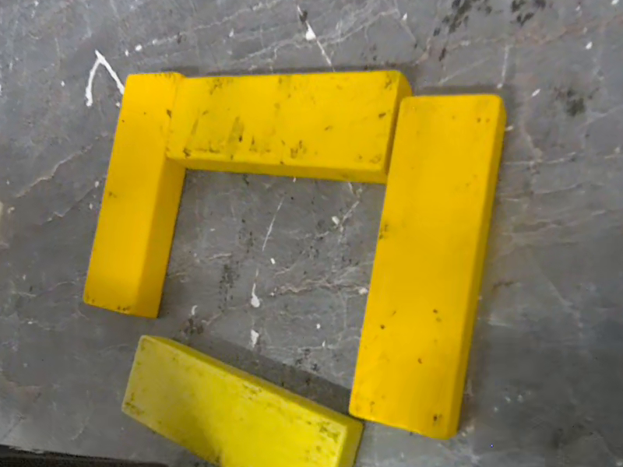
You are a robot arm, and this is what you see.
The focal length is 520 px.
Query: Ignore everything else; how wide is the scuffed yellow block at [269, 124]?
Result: That'd be about 3.2 centimetres.
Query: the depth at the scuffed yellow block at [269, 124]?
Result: The depth is 17.7 centimetres.
